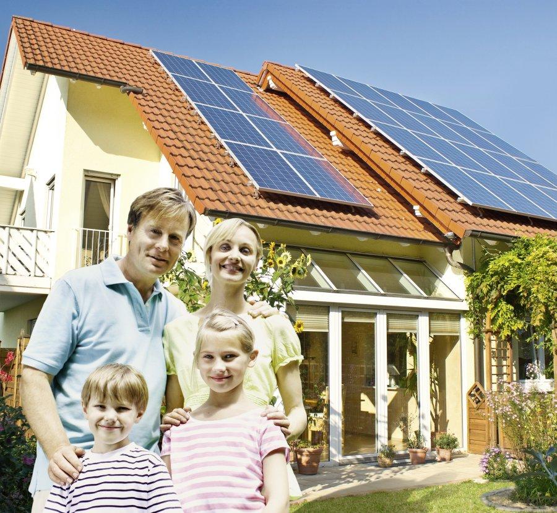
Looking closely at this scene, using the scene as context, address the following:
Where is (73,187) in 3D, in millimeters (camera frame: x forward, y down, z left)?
(10695, -1165, 3439)

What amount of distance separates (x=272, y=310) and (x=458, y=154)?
11.1 metres

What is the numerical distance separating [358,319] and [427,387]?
5.81ft

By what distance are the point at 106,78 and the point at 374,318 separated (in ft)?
19.6

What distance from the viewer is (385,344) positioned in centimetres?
1021

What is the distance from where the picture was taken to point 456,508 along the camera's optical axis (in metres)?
6.77

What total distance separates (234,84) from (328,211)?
4899 mm

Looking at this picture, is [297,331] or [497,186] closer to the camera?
[297,331]

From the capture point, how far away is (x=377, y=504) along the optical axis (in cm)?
696

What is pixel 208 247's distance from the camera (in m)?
2.69

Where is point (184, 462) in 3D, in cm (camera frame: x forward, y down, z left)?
(226, 73, 33)

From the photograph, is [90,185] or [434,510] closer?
[434,510]

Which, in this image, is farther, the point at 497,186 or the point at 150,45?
the point at 150,45

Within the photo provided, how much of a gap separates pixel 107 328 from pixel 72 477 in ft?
1.93

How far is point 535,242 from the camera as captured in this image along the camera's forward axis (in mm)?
10328

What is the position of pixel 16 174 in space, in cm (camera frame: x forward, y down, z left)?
(1564, -201, 644)

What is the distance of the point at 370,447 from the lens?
9836mm

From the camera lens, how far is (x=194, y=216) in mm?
2682

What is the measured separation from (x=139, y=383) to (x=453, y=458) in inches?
360

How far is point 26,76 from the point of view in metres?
13.2

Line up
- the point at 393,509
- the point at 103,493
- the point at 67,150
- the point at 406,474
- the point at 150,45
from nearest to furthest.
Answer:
the point at 103,493 < the point at 393,509 < the point at 406,474 < the point at 67,150 < the point at 150,45

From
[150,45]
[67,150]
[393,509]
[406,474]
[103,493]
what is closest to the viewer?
[103,493]

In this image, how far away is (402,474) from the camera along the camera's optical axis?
8.88m
